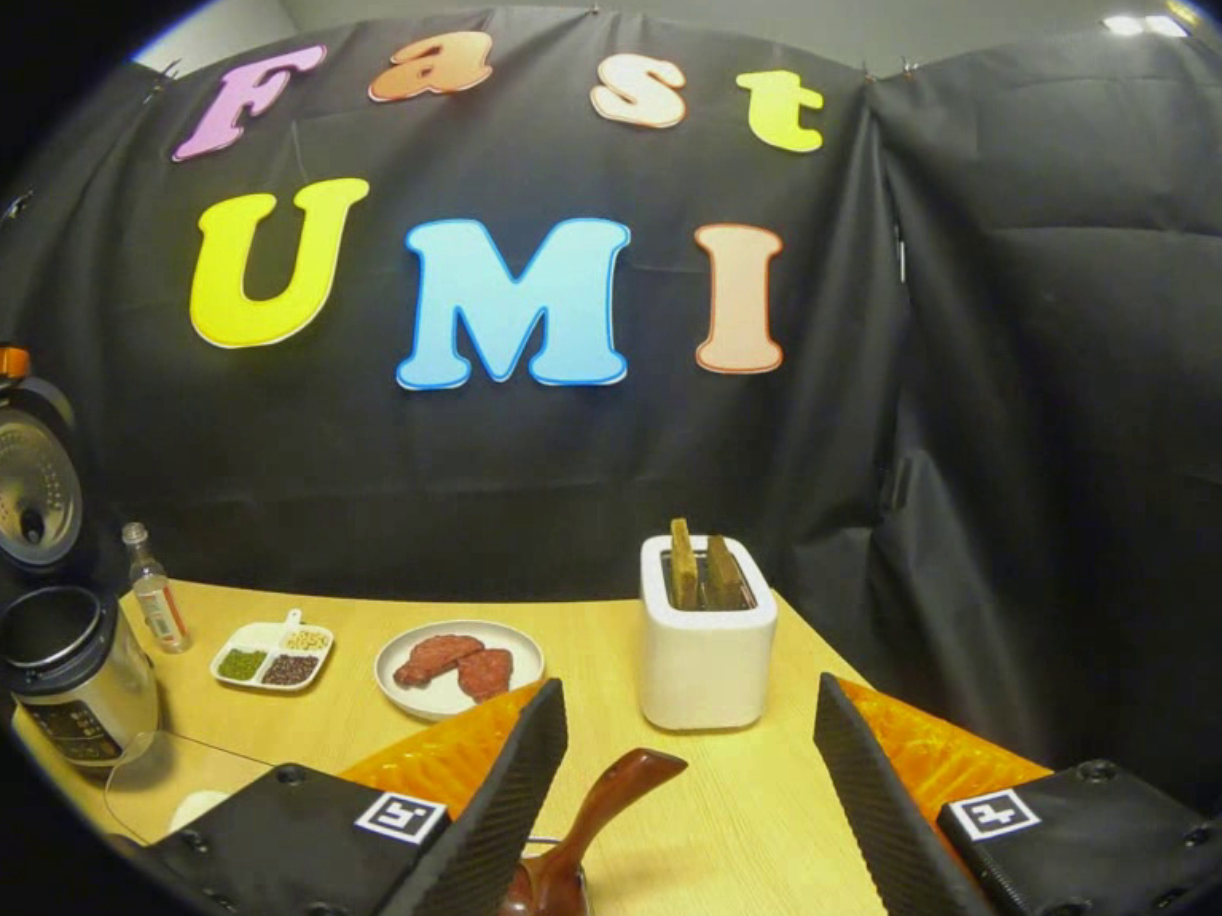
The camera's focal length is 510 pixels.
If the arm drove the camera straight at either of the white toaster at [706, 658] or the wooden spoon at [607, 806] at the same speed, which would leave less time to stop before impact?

the wooden spoon

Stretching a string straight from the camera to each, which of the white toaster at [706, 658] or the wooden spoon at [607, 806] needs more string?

the white toaster

